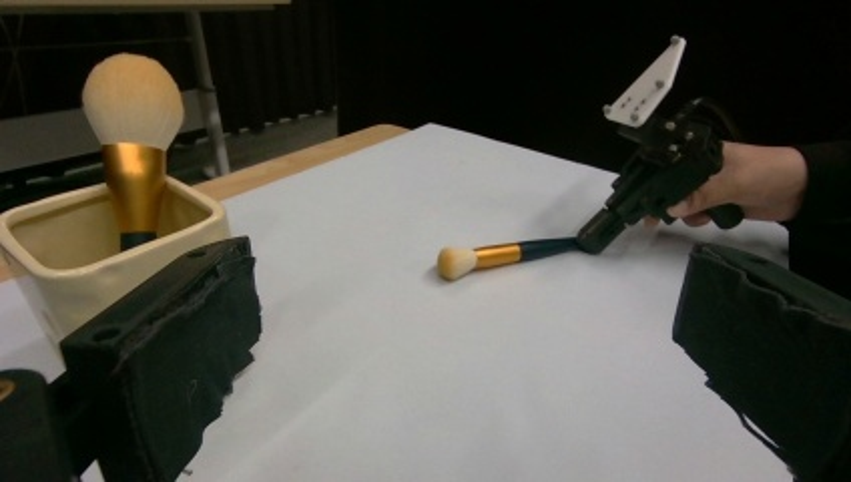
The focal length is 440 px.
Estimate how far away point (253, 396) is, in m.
0.254
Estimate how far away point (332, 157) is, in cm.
61.4
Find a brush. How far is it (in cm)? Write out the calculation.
Location: (131, 93)
Endpoints: (118, 54), (160, 205)
Size in pixels = √((160 − 118)² + (205 − 54)²) = 157 px
Actual size ≈ 8.1 cm
Distance from the camera = focal length × actual size / size in pixels = 440 × 8.1 / 157 = 22.7 cm
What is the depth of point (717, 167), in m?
0.344
